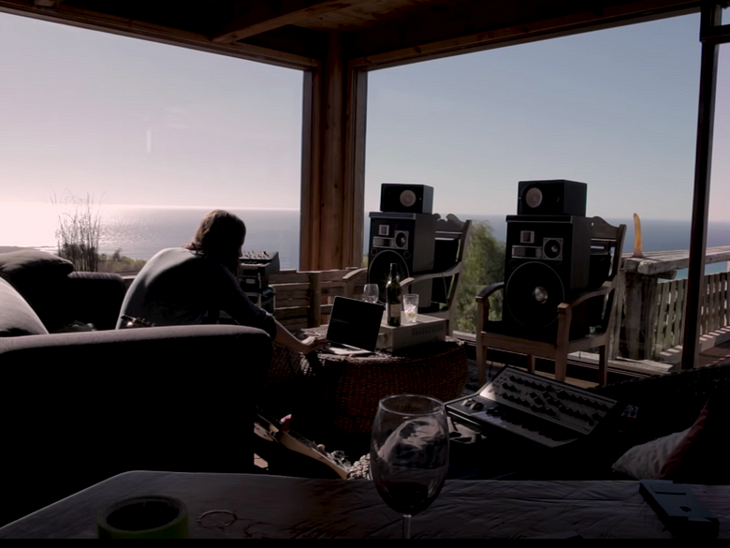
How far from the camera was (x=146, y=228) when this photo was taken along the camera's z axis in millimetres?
4744

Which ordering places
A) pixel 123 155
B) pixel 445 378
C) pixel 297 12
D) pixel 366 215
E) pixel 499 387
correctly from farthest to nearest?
pixel 366 215 > pixel 123 155 > pixel 297 12 > pixel 445 378 > pixel 499 387

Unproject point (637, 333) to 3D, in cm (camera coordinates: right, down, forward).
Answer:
(182, 40, 417)

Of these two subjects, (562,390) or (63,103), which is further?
(63,103)

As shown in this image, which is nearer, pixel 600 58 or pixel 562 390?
pixel 562 390

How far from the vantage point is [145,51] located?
4.77 metres

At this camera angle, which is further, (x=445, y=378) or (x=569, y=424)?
(x=445, y=378)

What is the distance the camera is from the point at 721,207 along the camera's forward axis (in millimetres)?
3672

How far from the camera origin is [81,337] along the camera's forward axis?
1.78m

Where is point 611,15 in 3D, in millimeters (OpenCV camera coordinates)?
(1574, -1650, 3974)

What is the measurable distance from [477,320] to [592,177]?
1647mm

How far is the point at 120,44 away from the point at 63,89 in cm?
60

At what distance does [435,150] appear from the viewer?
589 cm

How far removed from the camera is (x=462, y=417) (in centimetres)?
166

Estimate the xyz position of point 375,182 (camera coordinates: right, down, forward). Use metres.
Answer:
(0.10, -0.85, 5.73)

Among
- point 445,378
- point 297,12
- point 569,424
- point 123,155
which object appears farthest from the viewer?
point 123,155

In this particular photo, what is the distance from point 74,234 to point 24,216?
368mm

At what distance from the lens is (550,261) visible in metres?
3.62

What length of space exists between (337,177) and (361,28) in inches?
51.7

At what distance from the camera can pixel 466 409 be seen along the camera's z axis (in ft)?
5.53

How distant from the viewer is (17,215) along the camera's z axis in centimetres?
424

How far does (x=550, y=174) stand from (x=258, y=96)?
2.59 m

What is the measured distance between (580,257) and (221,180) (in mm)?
3166
